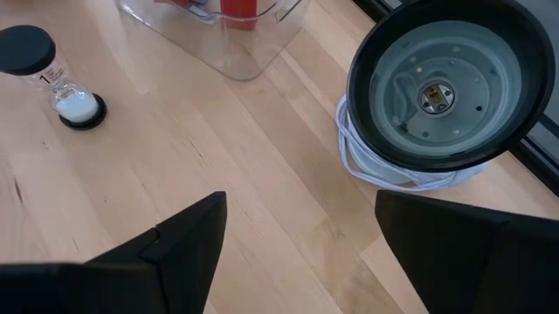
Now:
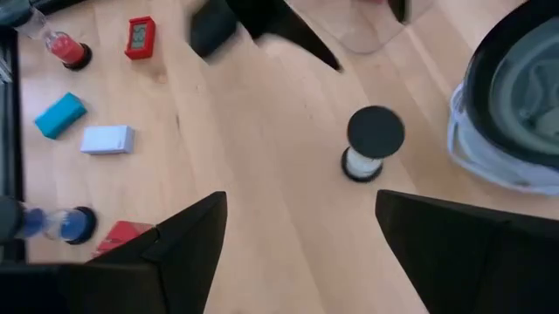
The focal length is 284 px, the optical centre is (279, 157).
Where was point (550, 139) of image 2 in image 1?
[419, 139]
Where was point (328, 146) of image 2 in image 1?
[226, 184]
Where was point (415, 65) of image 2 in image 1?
[296, 87]
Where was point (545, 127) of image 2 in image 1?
[413, 130]
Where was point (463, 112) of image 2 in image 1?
[348, 125]
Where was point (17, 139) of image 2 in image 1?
out of view
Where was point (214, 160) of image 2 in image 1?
[83, 230]
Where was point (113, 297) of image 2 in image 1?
on the gripper
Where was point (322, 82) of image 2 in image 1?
[207, 114]
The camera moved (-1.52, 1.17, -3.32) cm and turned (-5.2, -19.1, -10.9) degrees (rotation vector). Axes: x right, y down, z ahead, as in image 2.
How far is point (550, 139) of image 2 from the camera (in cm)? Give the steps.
Match in image 1: (419, 139)
Lens distortion: small
With the camera's turn undone = (419, 139) rotated by (5.2, 19.1, 10.9) degrees = (572, 150)
Parallax in x = 572 - 550 = 22 px
Pixels from centre = 572 - 279 = 293 px
Depth = (focal length · move right - pixels from centre · move ahead) / parallax = (284 · (-1.52) - 293 · (-3.32)) / 22 = (-431.68 - (-972.76)) / 22 = 541.08 / 22 = 24.6 cm
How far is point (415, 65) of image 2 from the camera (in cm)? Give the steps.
Match in image 1: (296, 87)
Lens distortion: small
With the camera's turn undone = (296, 87) rotated by (5.2, 19.1, 10.9) degrees = (416, 66)
Parallax in x = 416 - 415 = 1 px, too small to triangulate
Depth ≈ 35.2 cm
